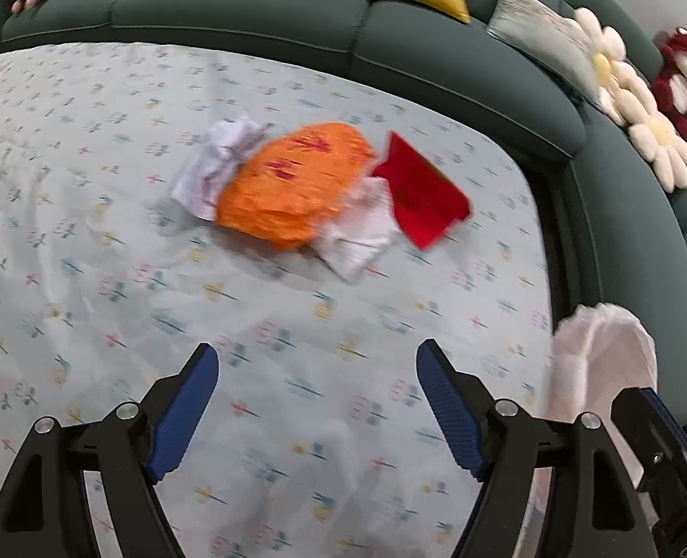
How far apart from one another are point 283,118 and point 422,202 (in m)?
0.158

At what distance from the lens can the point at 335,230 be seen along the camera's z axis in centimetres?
23.0

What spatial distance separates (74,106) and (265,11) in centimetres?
54.3

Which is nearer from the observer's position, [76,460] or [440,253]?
[76,460]

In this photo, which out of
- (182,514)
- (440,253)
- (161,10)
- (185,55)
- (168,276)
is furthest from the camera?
(161,10)

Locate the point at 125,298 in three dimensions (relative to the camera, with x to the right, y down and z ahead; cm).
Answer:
(-14.9, 1.6, 18.4)

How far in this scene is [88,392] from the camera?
0.151 meters

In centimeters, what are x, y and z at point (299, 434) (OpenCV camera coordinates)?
(-2.6, 9.8, 18.4)

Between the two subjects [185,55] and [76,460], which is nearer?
[76,460]

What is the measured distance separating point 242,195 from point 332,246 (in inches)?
2.94

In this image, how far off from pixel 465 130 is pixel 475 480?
38.0 centimetres

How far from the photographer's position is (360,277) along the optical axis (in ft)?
0.776

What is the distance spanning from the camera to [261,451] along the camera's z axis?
17.3 centimetres

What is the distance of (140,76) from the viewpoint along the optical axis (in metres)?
0.266

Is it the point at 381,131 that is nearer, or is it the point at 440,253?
the point at 440,253

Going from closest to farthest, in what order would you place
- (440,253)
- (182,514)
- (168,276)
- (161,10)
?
(182,514) → (168,276) → (440,253) → (161,10)

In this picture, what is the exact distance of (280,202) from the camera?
201mm

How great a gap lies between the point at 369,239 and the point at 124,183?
0.689 feet

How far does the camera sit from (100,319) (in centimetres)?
17.3

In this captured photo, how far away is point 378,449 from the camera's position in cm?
19.2

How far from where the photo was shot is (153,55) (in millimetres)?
286

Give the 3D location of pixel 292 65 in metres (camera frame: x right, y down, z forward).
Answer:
(-0.058, -0.259, 0.326)

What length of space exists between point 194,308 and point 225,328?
0.082ft
